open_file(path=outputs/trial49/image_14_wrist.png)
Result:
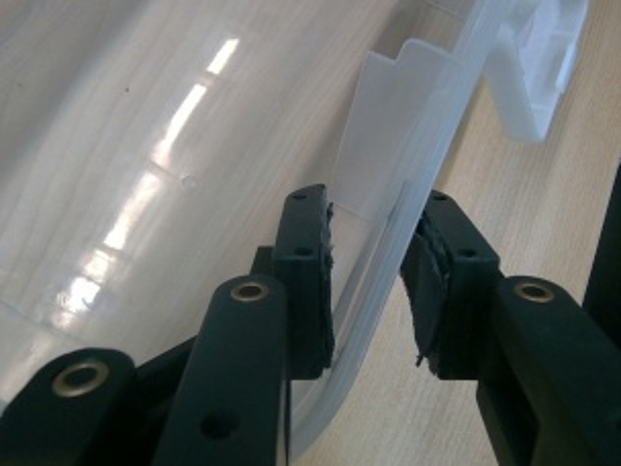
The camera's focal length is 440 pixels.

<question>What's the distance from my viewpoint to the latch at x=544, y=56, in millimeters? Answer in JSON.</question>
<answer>{"result_mm": 142}</answer>
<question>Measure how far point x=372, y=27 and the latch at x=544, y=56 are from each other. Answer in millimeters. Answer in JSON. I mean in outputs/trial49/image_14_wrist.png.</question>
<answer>{"result_mm": 96}</answer>
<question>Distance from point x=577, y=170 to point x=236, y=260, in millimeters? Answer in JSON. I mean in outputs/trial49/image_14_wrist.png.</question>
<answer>{"result_mm": 160}</answer>
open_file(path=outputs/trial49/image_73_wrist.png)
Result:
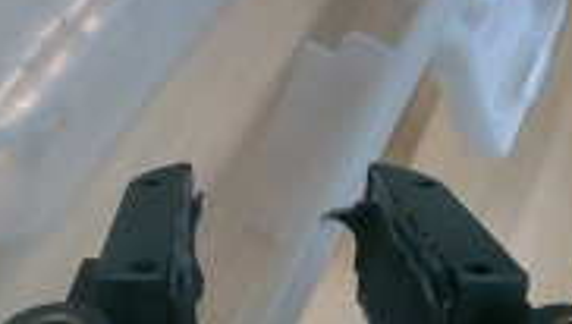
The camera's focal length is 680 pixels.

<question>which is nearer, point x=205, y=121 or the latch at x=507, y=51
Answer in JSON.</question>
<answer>{"result": "latch at x=507, y=51"}</answer>
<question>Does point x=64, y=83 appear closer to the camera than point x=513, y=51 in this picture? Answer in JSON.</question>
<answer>{"result": false}</answer>
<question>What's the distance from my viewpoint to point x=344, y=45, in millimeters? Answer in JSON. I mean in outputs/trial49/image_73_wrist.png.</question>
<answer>{"result_mm": 266}</answer>
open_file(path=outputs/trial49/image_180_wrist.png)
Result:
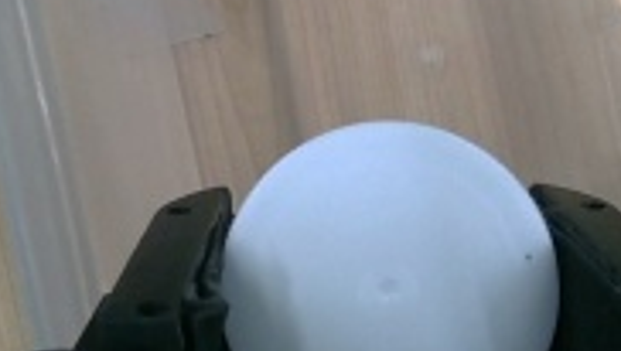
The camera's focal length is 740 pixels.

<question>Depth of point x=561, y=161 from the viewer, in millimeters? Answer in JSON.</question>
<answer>{"result_mm": 199}</answer>
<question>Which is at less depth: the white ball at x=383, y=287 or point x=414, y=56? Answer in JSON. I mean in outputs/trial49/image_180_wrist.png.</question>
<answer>{"result": "white ball at x=383, y=287"}</answer>
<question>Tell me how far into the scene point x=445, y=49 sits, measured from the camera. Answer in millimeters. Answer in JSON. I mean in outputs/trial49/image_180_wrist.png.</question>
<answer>{"result_mm": 200}</answer>
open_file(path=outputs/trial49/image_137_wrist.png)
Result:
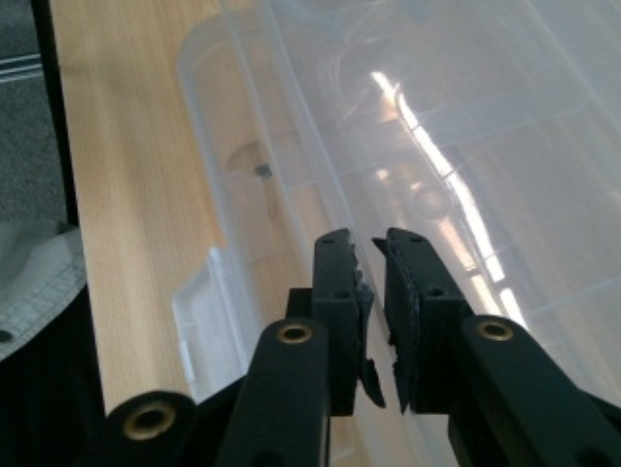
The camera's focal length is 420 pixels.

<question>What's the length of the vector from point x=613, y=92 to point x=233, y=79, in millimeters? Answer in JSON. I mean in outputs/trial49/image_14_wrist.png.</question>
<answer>{"result_mm": 187}</answer>
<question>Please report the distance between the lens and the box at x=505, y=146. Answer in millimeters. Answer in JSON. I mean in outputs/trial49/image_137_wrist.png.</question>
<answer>{"result_mm": 297}</answer>
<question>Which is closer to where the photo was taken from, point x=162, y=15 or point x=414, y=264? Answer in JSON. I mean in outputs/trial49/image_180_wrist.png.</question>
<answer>{"result": "point x=414, y=264"}</answer>
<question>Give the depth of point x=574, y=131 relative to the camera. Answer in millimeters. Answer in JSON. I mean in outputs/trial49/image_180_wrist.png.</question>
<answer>{"result_mm": 199}</answer>
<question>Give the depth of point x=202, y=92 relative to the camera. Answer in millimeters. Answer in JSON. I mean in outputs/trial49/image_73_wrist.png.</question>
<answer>{"result_mm": 248}</answer>
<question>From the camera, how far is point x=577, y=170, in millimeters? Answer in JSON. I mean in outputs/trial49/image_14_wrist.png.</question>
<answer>{"result_mm": 199}</answer>
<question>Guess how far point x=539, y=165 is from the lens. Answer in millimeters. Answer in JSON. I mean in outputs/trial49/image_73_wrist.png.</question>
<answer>{"result_mm": 264}</answer>
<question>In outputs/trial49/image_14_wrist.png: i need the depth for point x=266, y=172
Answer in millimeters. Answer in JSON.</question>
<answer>{"result_mm": 189}</answer>
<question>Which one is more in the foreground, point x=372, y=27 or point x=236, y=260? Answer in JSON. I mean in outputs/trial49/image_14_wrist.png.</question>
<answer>{"result": "point x=236, y=260"}</answer>
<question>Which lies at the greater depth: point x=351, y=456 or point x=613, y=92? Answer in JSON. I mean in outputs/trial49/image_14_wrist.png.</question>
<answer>{"result": "point x=613, y=92"}</answer>
